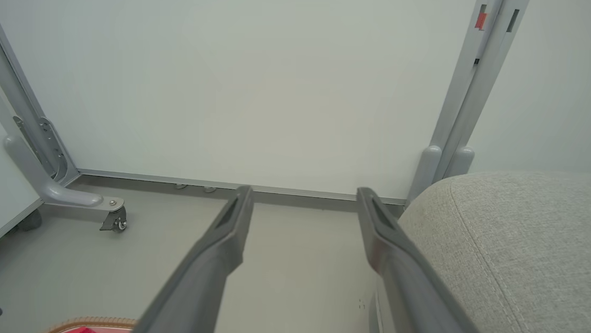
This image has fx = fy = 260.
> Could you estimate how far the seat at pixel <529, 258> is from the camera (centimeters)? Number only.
20.4
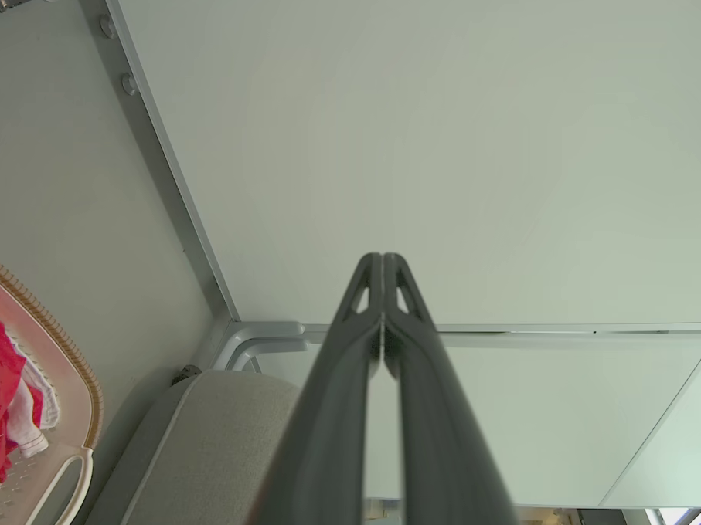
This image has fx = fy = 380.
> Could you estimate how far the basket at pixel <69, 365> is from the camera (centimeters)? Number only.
42.3
